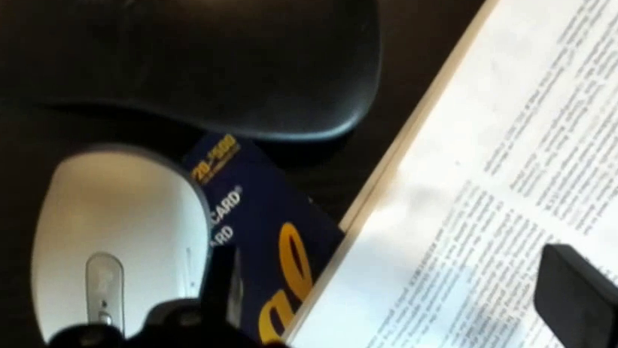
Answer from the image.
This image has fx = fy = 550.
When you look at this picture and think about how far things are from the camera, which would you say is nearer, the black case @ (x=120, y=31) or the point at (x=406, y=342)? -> the black case @ (x=120, y=31)
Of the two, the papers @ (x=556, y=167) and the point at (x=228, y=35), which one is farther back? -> the papers @ (x=556, y=167)
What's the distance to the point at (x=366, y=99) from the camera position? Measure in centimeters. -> 18.7 centimeters
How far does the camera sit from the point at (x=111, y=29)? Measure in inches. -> 6.7 inches
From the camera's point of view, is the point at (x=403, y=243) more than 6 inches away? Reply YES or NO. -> YES
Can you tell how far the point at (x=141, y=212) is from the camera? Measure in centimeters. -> 19.2 centimeters
